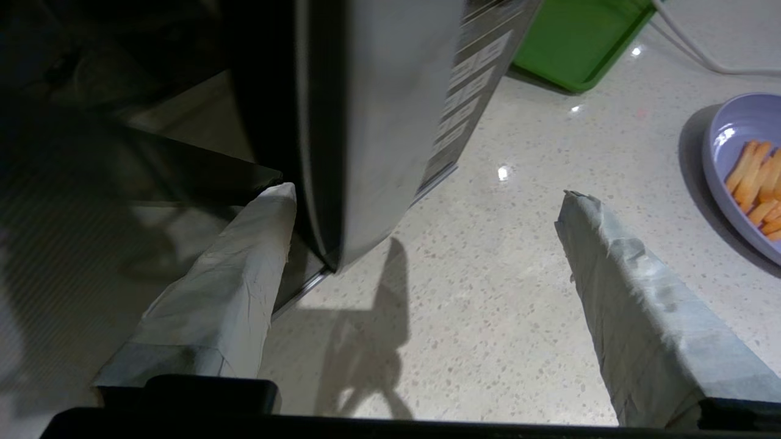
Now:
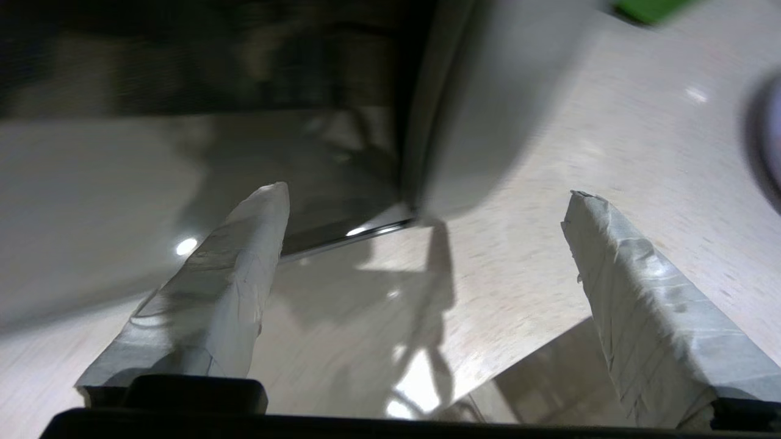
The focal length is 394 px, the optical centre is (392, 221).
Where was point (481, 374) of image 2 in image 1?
out of view
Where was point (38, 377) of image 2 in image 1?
out of view
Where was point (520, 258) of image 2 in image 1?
[549, 381]
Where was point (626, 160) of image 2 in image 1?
hidden
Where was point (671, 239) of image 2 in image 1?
hidden
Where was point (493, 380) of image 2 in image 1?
out of view
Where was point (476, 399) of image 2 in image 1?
out of view
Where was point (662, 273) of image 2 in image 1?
on the gripper
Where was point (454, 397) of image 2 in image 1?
out of view
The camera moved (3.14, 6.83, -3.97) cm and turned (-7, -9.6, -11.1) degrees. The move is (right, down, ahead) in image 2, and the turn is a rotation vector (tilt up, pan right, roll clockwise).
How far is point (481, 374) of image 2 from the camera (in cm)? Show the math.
Same point in image 1: out of view, so can't triangulate
Estimated depth ~ 26.4 cm
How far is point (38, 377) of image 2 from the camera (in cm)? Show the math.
Same point in image 1: out of view, so can't triangulate
Estimated depth ~ 25.3 cm
